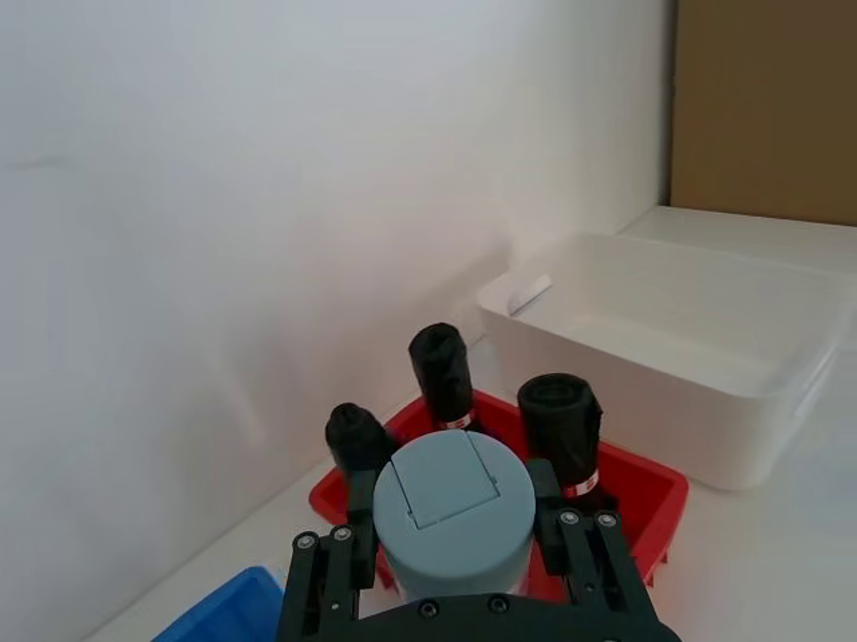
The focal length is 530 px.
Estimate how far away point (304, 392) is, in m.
0.522
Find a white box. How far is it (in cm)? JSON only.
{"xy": [703, 348], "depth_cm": 57.4}
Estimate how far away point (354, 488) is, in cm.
17.1
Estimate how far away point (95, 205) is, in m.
0.362
